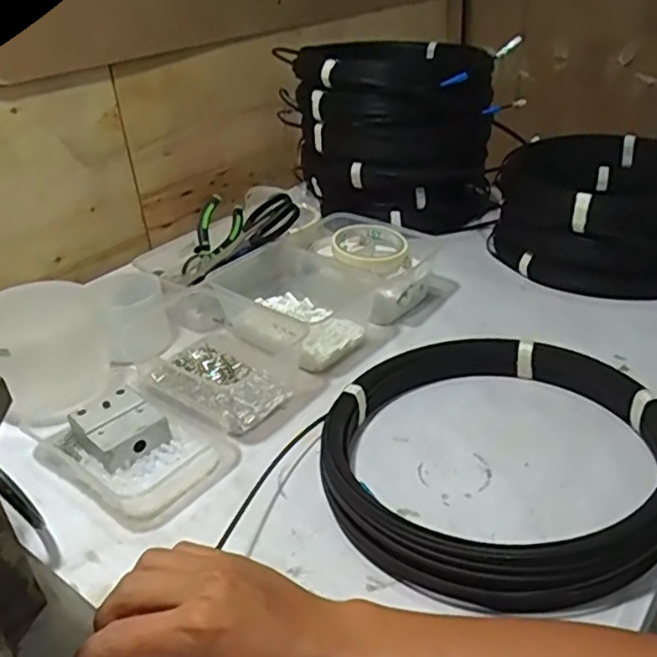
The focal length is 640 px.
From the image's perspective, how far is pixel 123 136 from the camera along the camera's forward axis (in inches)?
39.17

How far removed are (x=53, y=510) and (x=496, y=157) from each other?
73.1 cm

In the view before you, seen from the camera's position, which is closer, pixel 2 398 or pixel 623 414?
pixel 2 398

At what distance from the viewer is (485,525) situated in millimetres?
483

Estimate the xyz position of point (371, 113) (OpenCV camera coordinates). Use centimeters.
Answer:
(5.6, -27.7, 83.2)

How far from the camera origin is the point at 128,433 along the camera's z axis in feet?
1.843

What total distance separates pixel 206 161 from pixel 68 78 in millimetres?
295

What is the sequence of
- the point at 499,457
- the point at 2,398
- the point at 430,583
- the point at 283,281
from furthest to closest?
the point at 283,281, the point at 499,457, the point at 430,583, the point at 2,398

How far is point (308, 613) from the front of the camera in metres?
0.357

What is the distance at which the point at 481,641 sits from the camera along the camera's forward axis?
0.337 metres

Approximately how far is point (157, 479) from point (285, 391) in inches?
5.96

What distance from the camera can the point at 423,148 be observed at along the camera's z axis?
850 mm

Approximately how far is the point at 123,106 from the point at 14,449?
0.590m

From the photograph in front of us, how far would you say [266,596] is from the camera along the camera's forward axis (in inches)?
13.77

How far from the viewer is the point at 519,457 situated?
54.1 centimetres

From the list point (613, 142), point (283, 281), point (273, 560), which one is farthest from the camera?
point (613, 142)

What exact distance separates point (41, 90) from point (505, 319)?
26.90 inches

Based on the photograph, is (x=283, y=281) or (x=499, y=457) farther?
(x=283, y=281)

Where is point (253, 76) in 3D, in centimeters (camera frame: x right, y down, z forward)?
(-13.3, -44.6, 114.2)

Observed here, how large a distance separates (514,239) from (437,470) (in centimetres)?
38.5

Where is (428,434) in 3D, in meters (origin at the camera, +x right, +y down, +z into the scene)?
(0.090, 0.095, 0.578)

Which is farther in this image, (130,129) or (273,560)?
(130,129)

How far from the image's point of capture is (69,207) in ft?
3.155
